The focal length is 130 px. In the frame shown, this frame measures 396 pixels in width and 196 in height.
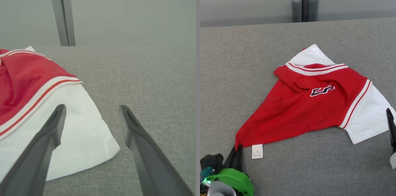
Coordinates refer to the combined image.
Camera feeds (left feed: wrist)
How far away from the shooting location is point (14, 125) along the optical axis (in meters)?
0.152

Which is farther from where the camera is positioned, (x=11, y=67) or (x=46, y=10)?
(x=46, y=10)

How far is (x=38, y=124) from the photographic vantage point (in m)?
0.158

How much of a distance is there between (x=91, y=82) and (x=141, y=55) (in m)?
0.148

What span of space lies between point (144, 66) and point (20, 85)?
21.6 centimetres

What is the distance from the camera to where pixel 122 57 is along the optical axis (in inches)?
11.72

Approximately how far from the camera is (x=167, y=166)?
0.065 metres

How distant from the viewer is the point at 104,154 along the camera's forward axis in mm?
140

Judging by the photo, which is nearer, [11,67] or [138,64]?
[11,67]

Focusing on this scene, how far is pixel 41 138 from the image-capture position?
0.075m

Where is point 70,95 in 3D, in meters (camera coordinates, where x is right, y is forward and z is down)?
(-0.037, 0.182, -0.003)

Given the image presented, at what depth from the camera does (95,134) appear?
0.154 m

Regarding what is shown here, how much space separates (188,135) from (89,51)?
26.0 centimetres

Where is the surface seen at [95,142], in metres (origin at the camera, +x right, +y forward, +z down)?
(-0.003, 0.147, 0.049)

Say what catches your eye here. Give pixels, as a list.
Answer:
- sleeve [66,131]

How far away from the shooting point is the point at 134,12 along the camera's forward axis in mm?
555

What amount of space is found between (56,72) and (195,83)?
0.728ft
